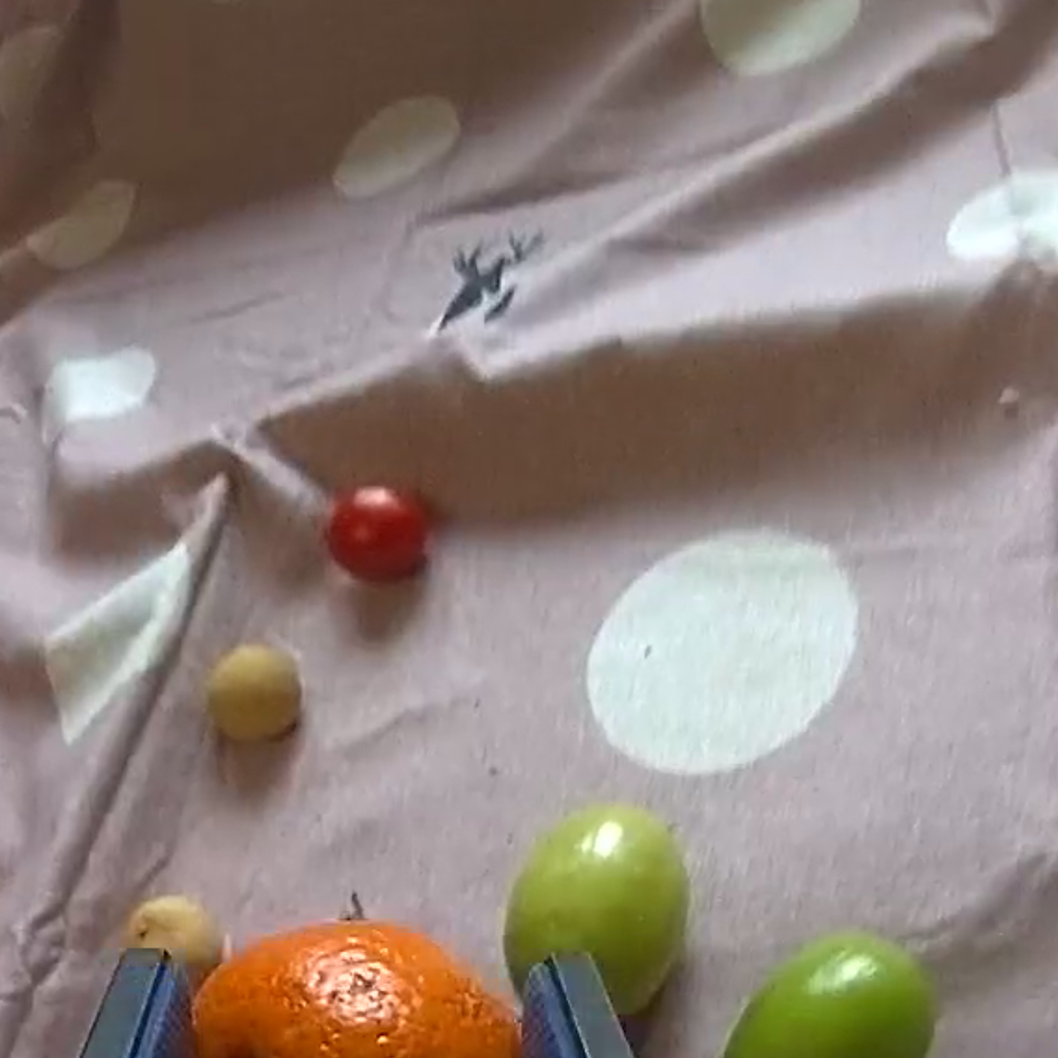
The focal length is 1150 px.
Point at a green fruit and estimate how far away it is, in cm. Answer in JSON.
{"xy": [598, 889], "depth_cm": 21.2}
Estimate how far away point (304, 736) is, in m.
0.321
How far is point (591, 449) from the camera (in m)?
0.313
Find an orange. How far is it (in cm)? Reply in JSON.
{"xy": [349, 1057], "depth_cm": 11.0}
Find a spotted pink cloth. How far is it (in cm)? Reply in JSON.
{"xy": [773, 114], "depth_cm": 37.3}
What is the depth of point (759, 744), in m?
0.248
